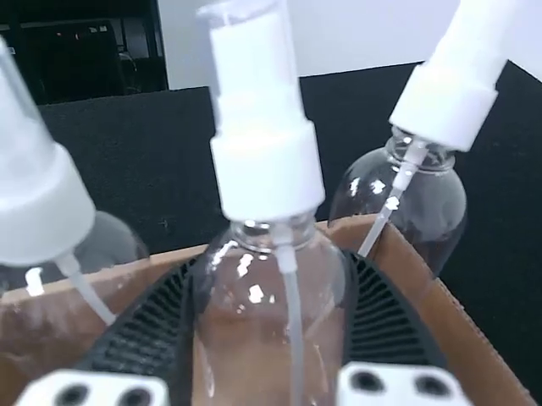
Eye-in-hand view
In this image, is the point at (x=18, y=49) over 540 mm away from the camera? Format: JSON
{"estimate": true}
Does the point at (x=487, y=268) lie farther from the camera than the point at (x=517, y=344)? Format: JSON
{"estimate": true}
What distance is the point at (x=146, y=348) from the camera at? In millimeters, please. Format: JSON
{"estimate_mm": 86}
From the camera, how far is the point at (x=434, y=19)? In millimeters, please. Format: JSON
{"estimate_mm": 565}
Checking: how far is the point at (x=162, y=317) from my camera right now? In millimeters, please. Format: JSON
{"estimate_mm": 95}
Say the depth of the point at (x=509, y=90). In millimeters, please. Format: JSON
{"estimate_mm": 353}
Distance, the point at (x=487, y=268) to the point at (x=509, y=90)? In millimeters, please. Format: JSON
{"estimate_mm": 222}
